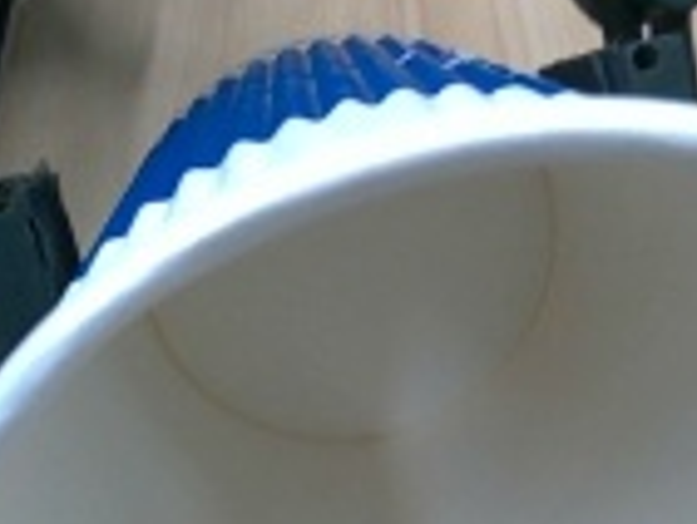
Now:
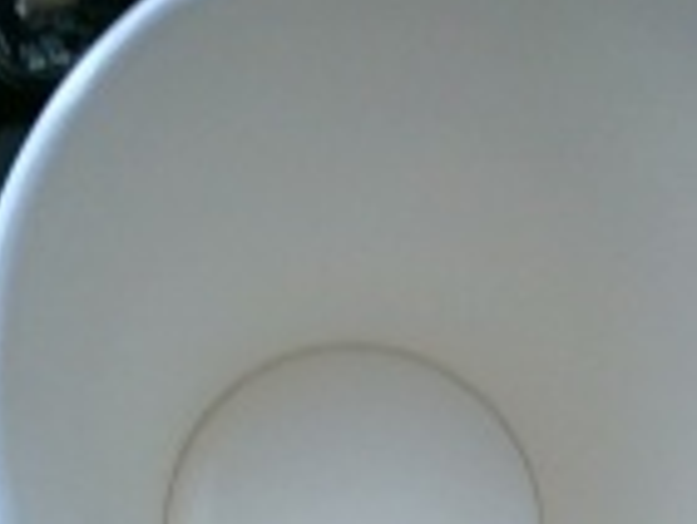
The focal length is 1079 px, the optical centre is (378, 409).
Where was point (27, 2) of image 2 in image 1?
out of view
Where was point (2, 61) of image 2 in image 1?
out of view
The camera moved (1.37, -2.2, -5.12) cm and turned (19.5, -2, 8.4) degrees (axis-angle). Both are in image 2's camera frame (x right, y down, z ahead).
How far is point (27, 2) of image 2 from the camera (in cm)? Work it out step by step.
Same point in image 1: out of view, so can't triangulate
Depth by eye ≈ 15.9 cm
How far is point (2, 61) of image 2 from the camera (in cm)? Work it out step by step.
Same point in image 1: out of view, so can't triangulate
Depth by eye ≈ 15.8 cm
